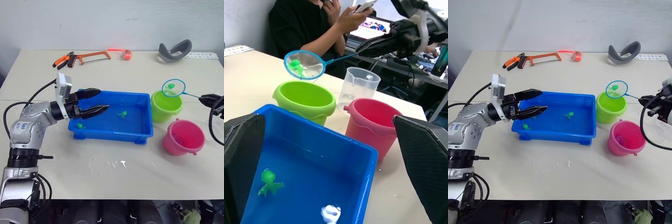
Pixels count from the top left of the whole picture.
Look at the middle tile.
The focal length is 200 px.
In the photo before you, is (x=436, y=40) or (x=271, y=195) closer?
(x=271, y=195)

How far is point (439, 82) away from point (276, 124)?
4.023 feet

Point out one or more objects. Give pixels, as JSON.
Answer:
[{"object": "clear plastic measuring cup", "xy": [359, 87]}]

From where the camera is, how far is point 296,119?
1.104ft

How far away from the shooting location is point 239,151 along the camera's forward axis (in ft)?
0.211

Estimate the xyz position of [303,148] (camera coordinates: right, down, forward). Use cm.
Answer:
(-5.8, 6.5, 34.5)

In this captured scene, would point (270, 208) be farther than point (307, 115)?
No

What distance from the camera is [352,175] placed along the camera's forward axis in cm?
32.2

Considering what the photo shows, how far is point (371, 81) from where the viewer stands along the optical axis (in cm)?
50.9

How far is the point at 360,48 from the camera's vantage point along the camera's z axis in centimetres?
38.6

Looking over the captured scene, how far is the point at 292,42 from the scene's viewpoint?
2.936 ft

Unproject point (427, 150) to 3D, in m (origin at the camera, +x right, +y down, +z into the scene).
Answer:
(0.033, 0.014, 0.075)

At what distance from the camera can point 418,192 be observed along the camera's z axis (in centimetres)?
8.0

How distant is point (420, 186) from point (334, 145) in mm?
247

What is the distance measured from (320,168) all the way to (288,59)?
0.232 metres

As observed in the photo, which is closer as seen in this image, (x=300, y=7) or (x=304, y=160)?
(x=304, y=160)

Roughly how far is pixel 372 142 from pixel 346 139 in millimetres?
74

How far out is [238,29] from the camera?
2.587ft
